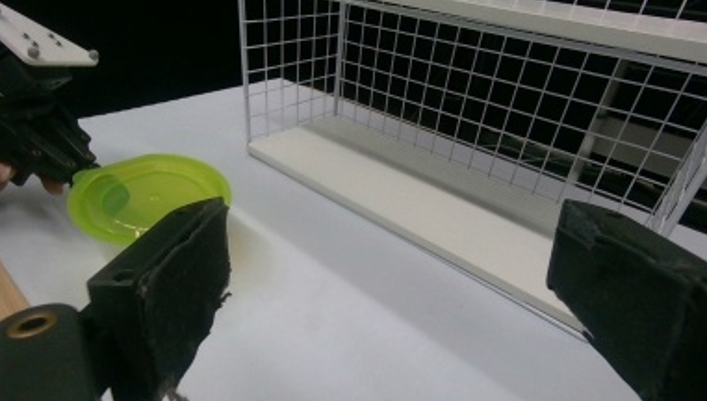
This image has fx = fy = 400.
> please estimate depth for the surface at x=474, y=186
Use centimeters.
Approximately 44.1 centimeters.
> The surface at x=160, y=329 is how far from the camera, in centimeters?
Approximately 6.6 centimeters.
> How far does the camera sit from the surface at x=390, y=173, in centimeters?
Approximately 44.9 centimeters.
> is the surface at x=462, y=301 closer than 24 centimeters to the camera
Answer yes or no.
No.
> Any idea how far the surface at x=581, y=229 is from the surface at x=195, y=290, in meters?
Approximately 0.078 meters.
